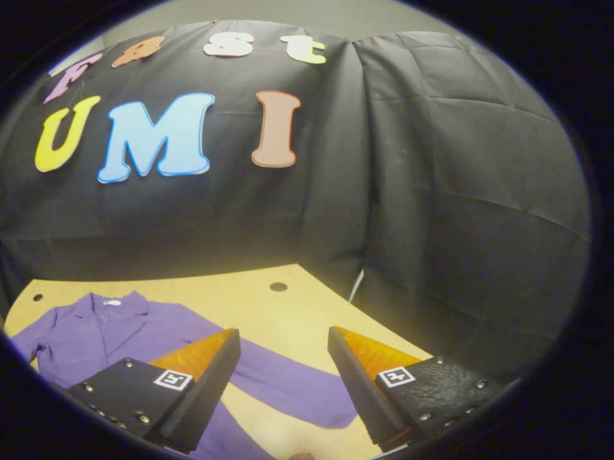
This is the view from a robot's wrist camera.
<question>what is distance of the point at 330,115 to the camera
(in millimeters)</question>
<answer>660 mm</answer>
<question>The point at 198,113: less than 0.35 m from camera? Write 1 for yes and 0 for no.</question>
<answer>0</answer>
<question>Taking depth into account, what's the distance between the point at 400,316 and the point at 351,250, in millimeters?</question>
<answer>339 mm</answer>
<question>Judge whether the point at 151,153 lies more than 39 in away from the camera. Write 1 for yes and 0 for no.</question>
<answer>0</answer>
